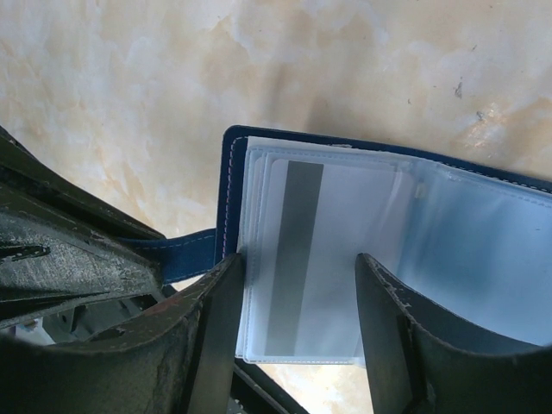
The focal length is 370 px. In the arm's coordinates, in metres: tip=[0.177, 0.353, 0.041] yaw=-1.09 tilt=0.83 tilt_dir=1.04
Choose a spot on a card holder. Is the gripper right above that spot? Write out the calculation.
Card holder: pixel (515, 254)
Where the gripper would land: (300, 260)
Gap right in the picture ≈ 0.074 m
Gap up in the picture ≈ 0.009 m
Picture right, in the arm's axes = (cos(yaw), sin(yaw)) = (cos(-1.09), sin(-1.09)) = (0.462, -0.887)
Picture up, in the arm's axes = (-sin(yaw), cos(yaw)) = (0.887, 0.462)
Move = gap right × picture right + gap up × picture up = 0.074 × (0.462, -0.887) + 0.009 × (0.887, 0.462) = (0.042, -0.061) m
Goal = tip + move = (0.177, 0.353) + (0.042, -0.061) = (0.219, 0.292) m
Distance to move = √(0.042² + (-0.061)²) = 0.074 m
Lined up (within 0.02 m)? 0.074 ≥ 0.02, so no
